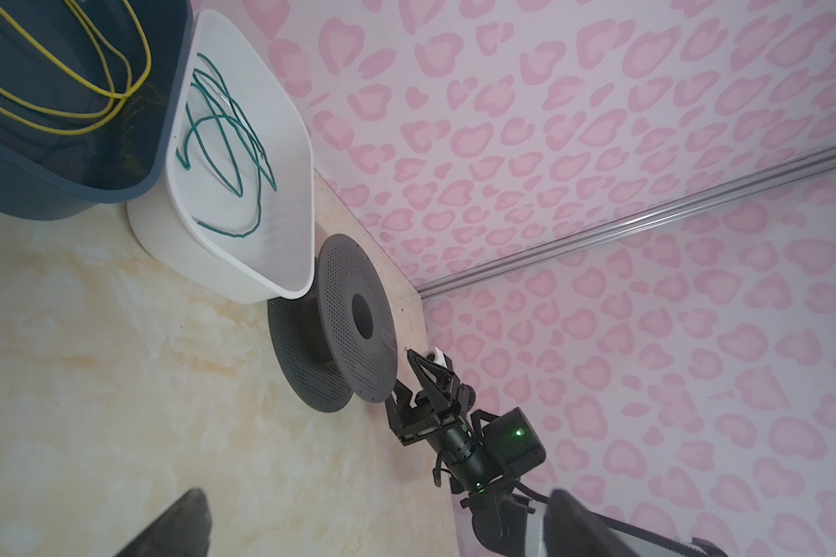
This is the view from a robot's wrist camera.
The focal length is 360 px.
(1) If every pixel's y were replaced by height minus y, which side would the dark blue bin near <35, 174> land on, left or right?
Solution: left
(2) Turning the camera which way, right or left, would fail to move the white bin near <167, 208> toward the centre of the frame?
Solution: right
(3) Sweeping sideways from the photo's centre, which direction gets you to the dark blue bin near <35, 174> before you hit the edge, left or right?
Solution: left
